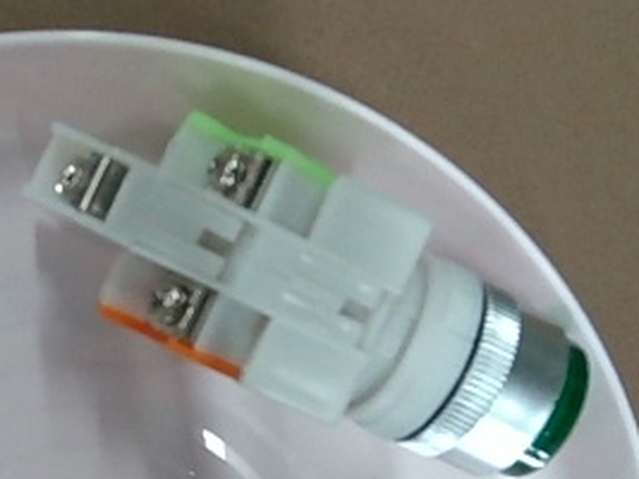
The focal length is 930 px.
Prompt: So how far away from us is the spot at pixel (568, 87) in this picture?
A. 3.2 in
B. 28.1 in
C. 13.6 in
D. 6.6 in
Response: D

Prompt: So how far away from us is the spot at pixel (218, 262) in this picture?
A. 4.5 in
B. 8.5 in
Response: A

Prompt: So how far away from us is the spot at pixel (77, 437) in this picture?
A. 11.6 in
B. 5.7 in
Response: B

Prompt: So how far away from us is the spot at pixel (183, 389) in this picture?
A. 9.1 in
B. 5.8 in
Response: B

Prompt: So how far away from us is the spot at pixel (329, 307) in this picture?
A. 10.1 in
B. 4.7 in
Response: B

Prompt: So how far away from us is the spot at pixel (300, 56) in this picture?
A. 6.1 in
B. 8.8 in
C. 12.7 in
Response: A

